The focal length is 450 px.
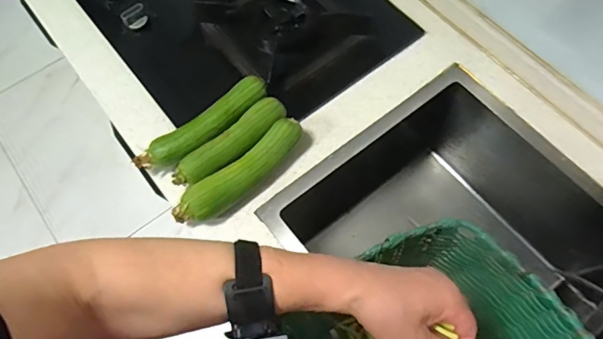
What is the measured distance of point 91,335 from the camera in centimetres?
32.6

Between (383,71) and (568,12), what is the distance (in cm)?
30.4

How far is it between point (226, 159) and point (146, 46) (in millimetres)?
364

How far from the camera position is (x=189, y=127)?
674 millimetres

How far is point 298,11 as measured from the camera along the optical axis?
2.533ft

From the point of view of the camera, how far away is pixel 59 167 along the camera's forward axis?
156.8 centimetres

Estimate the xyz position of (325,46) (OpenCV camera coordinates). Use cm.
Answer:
(4.1, -20.7, 75.5)

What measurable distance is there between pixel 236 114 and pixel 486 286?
41.7 cm

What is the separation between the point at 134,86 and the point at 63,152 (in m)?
0.971

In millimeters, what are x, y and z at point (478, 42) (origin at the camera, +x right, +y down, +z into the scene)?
(303, -218, 769)

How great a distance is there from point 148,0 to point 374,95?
0.453 meters

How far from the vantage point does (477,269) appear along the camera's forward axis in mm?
518

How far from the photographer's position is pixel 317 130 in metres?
0.721

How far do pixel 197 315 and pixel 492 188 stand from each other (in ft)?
2.197

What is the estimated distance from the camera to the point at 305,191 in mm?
686

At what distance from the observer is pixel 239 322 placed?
0.344 meters

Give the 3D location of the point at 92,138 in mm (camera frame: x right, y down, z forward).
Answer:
(-731, -110, 1574)

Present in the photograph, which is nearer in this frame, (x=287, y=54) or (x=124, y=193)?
(x=287, y=54)

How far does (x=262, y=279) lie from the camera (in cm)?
34.4

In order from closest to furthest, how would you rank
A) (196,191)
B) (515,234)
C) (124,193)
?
(196,191), (515,234), (124,193)

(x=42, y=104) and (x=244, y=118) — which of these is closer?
(x=244, y=118)

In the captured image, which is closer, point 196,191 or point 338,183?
point 196,191

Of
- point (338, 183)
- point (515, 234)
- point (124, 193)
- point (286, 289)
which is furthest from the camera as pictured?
point (124, 193)
